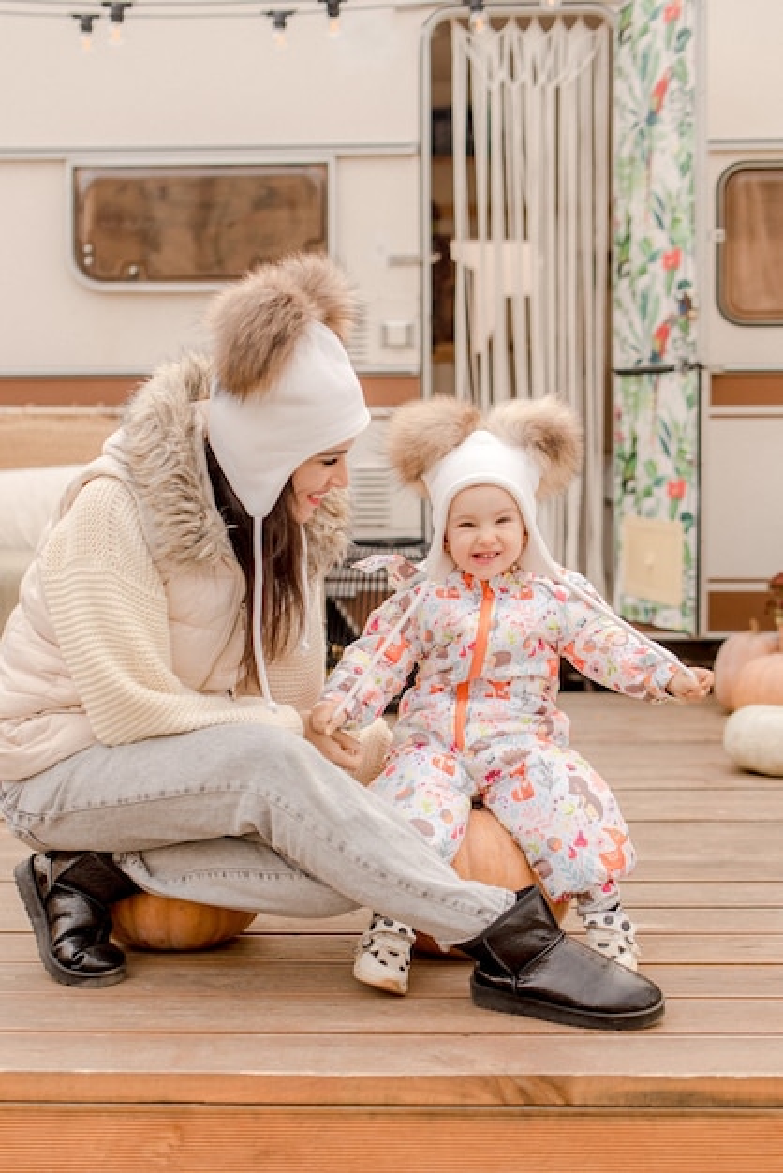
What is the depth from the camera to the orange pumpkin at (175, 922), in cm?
291.2
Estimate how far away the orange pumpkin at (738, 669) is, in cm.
567.6
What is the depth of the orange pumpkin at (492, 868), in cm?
291.2
